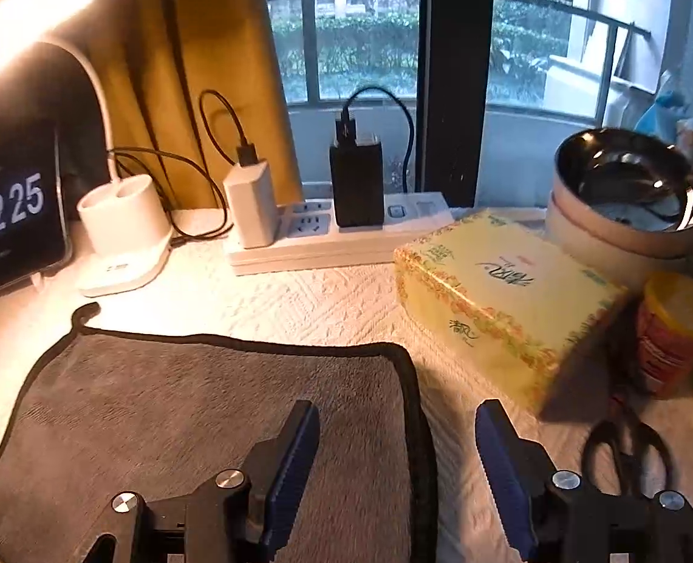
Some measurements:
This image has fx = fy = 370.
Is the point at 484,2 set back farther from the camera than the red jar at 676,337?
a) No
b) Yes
b
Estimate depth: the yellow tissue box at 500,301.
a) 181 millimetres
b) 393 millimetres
a
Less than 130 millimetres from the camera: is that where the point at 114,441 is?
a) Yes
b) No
b
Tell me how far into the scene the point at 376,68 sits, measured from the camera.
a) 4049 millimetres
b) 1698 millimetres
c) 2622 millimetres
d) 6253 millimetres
b
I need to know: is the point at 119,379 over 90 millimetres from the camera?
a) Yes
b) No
a
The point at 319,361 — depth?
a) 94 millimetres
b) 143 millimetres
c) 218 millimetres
c
